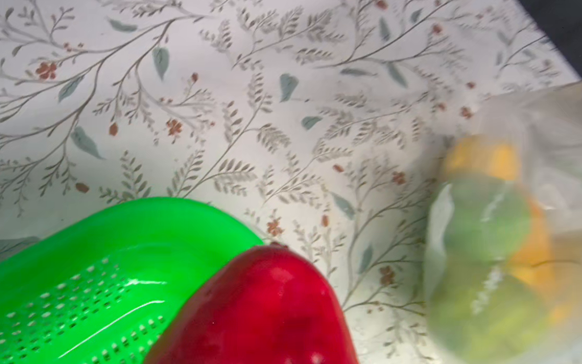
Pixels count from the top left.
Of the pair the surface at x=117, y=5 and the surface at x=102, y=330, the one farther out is the surface at x=117, y=5.
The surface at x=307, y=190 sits 12.3 inches from the camera.
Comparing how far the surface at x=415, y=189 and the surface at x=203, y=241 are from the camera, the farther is the surface at x=415, y=189.
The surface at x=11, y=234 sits 8.3 inches from the camera.
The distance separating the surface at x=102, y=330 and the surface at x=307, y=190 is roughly 7.4 inches.
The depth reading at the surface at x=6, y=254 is 8.1 inches.
